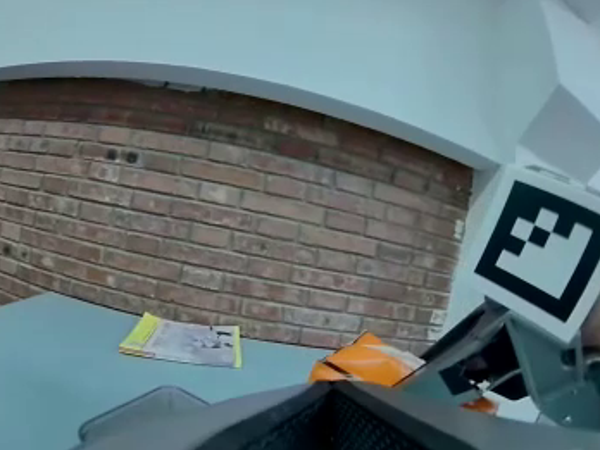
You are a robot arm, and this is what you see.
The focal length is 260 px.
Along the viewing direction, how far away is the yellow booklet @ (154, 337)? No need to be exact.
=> around 20in
